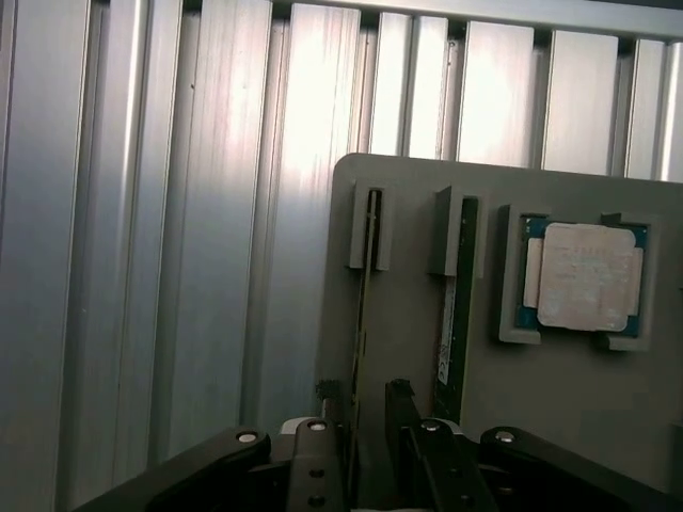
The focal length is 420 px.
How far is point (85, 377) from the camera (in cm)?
18.4
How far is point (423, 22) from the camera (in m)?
0.188
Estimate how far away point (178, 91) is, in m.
0.185
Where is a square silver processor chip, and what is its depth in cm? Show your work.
Location: (589, 260)
Edges: (581, 329), (593, 225)
Span in pixels = sqrt((593 - 581)**2 + (329 - 225)**2) = 105 px
Actual span ~ 4.3 cm
Distance from the camera = focal length * actual span / span in pixels = 420 * 4.3 / 105 = 17.2 cm
